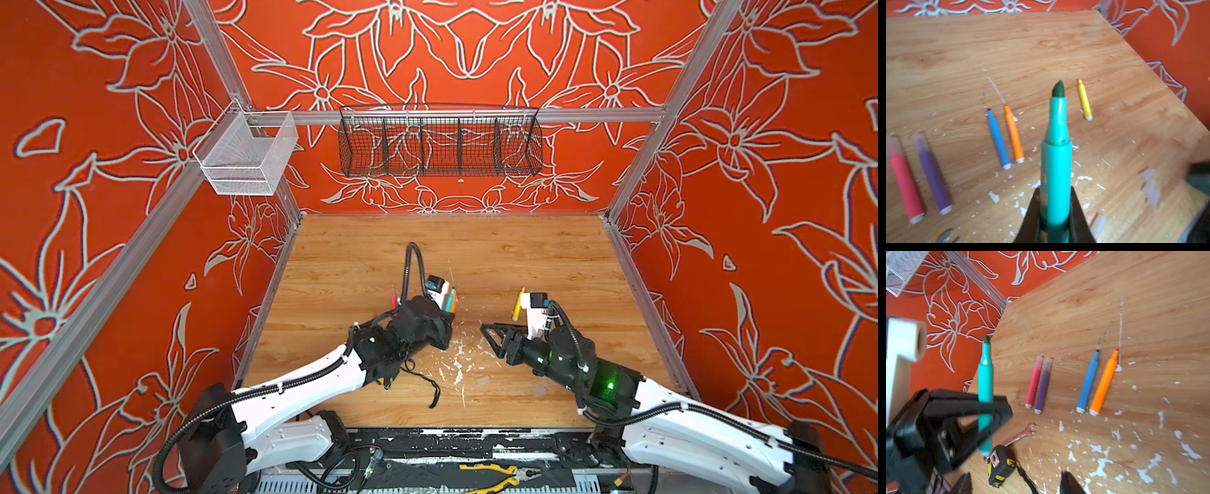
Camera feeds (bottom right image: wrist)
[INFO] lens-to-small wrench at pixel (1019,435) distance: 38.3 centimetres
[INFO] camera range to the black-and-yellow tape measure at pixel (1000,468): 33.5 centimetres
[INFO] straight-line distance pixel (1056,398) to the black-and-yellow tape measure at pixel (1000,468): 17.5 centimetres
[INFO] depth reading for pixel (1104,256): 52.9 centimetres
[INFO] pixel (1123,281) depth estimate: 43.4 centimetres
[INFO] Distance (pixel (1175,477), pixel (889,270)): 71.8 centimetres
[INFO] depth order pixel (1175,477) vs pixel (1056,398) - farther: pixel (1056,398)
